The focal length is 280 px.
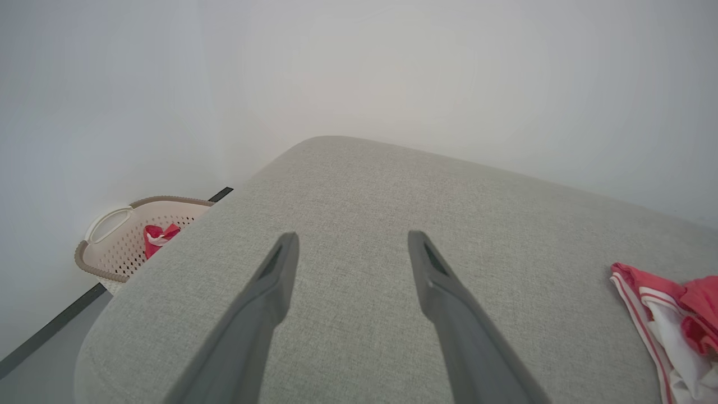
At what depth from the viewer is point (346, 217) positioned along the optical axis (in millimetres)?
326

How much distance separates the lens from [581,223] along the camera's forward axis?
34.9 centimetres

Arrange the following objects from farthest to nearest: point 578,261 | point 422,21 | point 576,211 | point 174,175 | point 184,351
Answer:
point 174,175
point 422,21
point 576,211
point 578,261
point 184,351

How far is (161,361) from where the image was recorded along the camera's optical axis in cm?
19.2

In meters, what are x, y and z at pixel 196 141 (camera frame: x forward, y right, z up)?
(0.773, -0.456, 0.152)

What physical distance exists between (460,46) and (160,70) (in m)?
0.650

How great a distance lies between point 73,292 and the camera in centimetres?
53.4

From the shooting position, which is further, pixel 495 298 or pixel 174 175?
pixel 174 175

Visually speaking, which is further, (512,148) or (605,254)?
(512,148)

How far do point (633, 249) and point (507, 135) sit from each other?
339mm

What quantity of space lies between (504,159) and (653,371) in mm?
479

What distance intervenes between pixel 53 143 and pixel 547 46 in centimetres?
89.9

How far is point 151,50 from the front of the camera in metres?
0.573

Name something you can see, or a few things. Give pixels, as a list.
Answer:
- garment [668, 314]

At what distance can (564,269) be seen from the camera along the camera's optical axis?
11.08 inches

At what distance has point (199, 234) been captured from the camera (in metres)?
0.294

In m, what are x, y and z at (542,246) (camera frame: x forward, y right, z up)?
(0.306, 0.210, -0.058)

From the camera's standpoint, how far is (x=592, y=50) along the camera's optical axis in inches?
18.51
